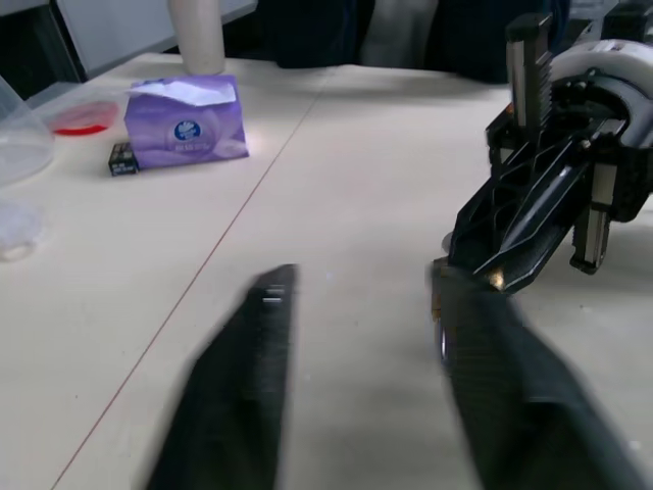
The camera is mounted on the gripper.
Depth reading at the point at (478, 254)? 11.7 centimeters
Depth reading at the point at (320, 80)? 62.3 centimeters
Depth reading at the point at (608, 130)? 14.0 centimeters
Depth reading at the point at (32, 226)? 34.0 centimeters
